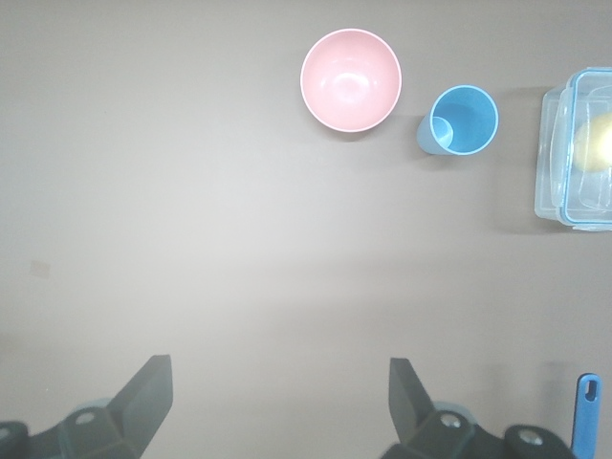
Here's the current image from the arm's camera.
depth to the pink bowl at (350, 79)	0.53 meters
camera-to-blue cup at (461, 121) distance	0.51 meters
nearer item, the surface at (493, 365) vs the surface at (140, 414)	The surface at (140, 414)
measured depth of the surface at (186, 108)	0.55 meters
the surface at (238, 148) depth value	0.55 meters
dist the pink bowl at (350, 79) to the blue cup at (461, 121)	0.17 meters
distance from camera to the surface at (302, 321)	0.57 meters
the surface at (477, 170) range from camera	0.55 meters
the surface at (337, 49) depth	0.51 meters
